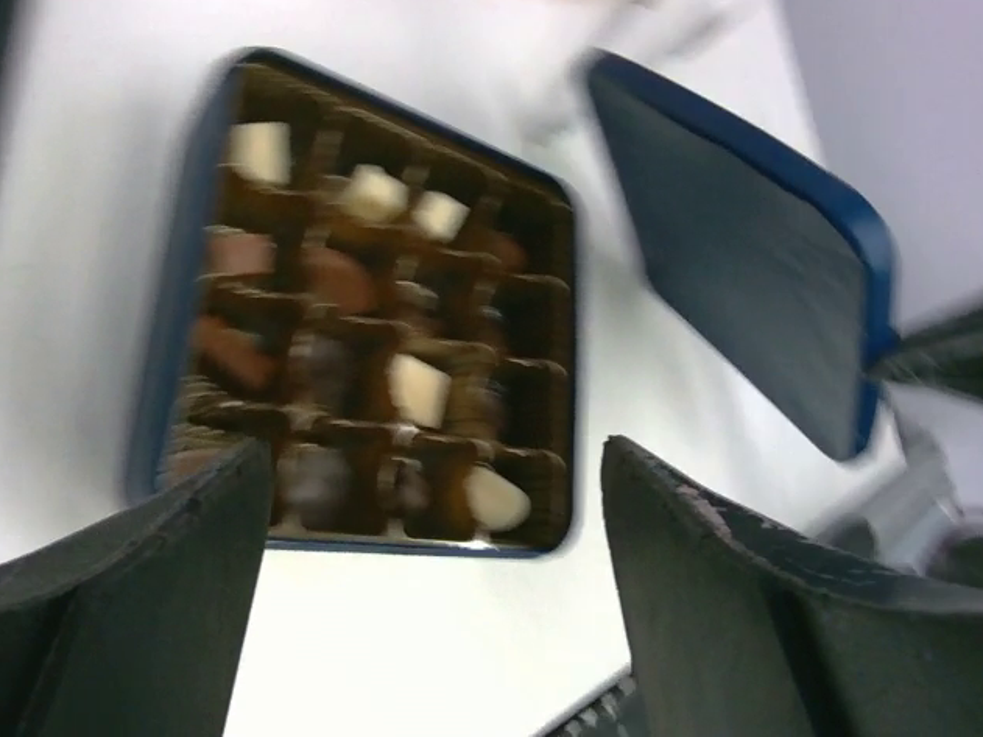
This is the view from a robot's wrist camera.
If someone accidentally deleted half the image and the blue lid vanished, which half went, left or right?
Right

Which side, left or right, should the arm veer to avoid clipping the blue lid?
Left

